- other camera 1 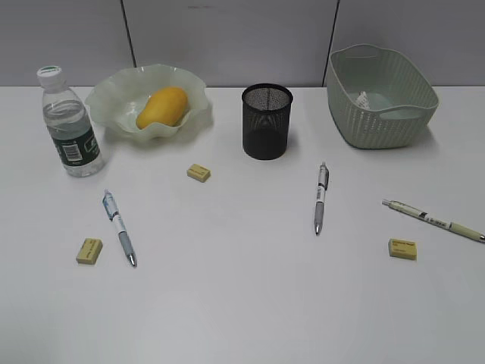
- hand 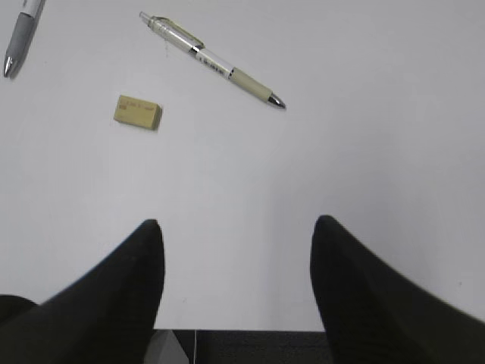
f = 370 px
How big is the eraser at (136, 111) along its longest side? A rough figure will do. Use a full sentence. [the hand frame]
The estimated length of the eraser at (136, 111) is 35 mm.
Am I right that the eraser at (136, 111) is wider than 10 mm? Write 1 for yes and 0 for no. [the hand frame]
1
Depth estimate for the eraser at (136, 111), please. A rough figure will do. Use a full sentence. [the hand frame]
The eraser at (136, 111) lies at roughly 305 mm from the camera.
